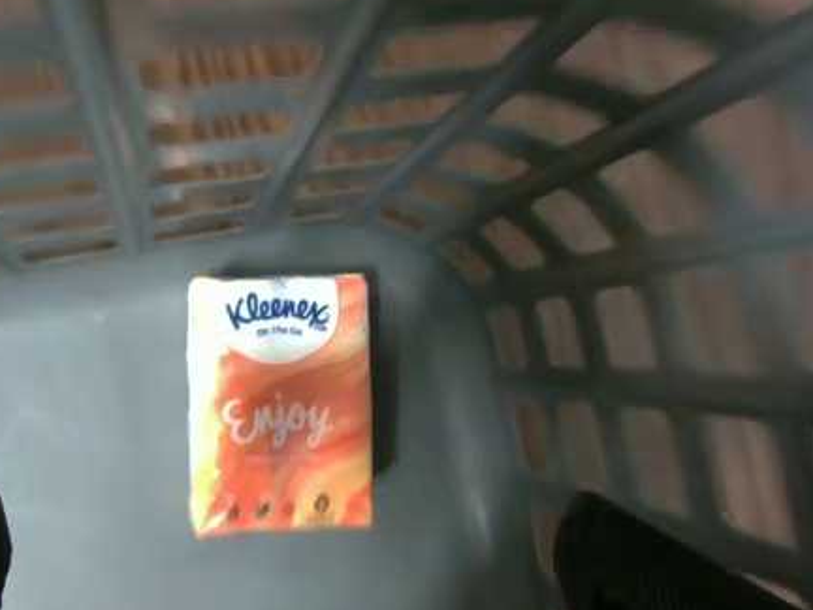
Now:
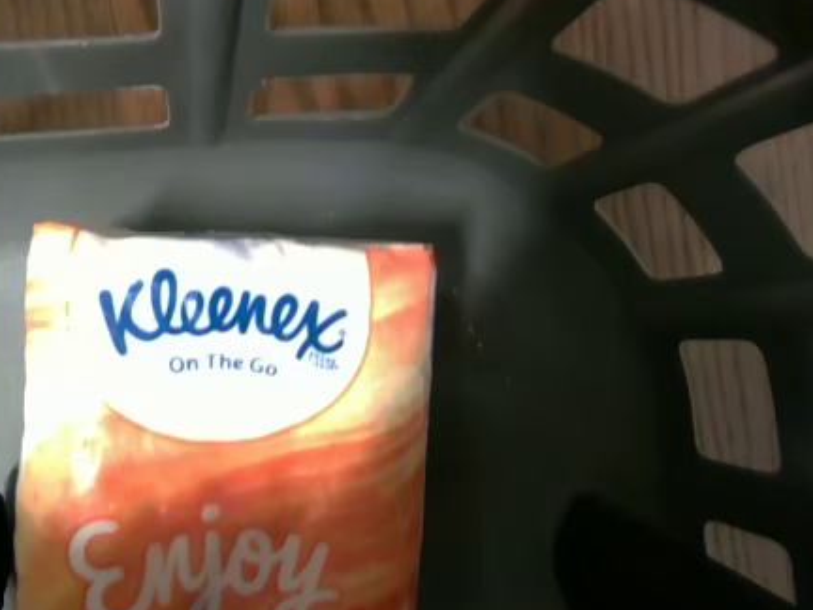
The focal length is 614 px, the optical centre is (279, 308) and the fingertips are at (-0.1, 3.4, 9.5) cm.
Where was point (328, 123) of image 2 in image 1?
[312, 221]
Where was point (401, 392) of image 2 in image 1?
[355, 339]
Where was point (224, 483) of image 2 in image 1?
[283, 381]
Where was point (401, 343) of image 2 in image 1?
[353, 317]
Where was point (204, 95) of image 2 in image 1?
[265, 209]
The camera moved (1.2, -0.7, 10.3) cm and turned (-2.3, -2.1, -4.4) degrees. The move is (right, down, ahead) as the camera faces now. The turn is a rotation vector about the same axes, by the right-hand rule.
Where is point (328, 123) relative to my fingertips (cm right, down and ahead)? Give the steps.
Same point in image 1: (312, 221)
Lens distortion: small
With the camera's turn undone = (312, 221) rotated by (2.3, 2.1, 4.4) degrees = (342, 199)
Parallax in y = 199 - 123 = 76 px
Pixels from centre = 199 - 308 = -109 px
Depth = (focal length · move down - pixels from centre · move ahead) / parallax = (614 · (-0.7) - (-109) · 10.3) / 76 = (-429.8 - (-1122.7)) / 76 = 692.9 / 76 = 9.1 cm
Right of the camera = (x - centre x) · depth / focal length = (328 - 279) · 9.1 / 614 = 0.7 cm
Down from the camera = (y - centre y) · depth / focal length = (123 - 308) · 9.1 / 614 = -2.7 cm
Offset = (right, down, depth) - fingertips = (0.7, -2.7, 9.1) - (-0.1, 3.4, 9.5) = (0.8, -6.1, -0.4) cm
Between the fingers? no
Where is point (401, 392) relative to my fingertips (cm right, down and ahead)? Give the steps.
Same point in image 1: (355, 339)
Lens distortion: small
With the camera's turn undone = (355, 339) rotated by (2.3, 2.1, 4.4) degrees = (376, 321)
Parallax in y = 321 - 392 = -71 px
Pixels from centre = 321 - 308 = 13 px
Depth = (focal length · move down - pixels from centre · move ahead) / parallax = (614 · (-0.7) - 13 · 10.3) / (-71) = (-429.8 - 133.9) / (-71) = -563.7 / (-71) = 7.9 cm
Right of the camera = (x - centre x) · depth / focal length = (401 - 279) · 7.9 / 614 = 1.6 cm
Down from the camera = (y - centre y) · depth / focal length = (392 - 308) · 7.9 / 614 = 1.1 cm
Offset = (right, down, depth) - fingertips = (1.6, 1.1, 7.9) - (-0.1, 3.4, 9.5) = (1.7, -2.3, -1.6) cm
Between the fingers? no
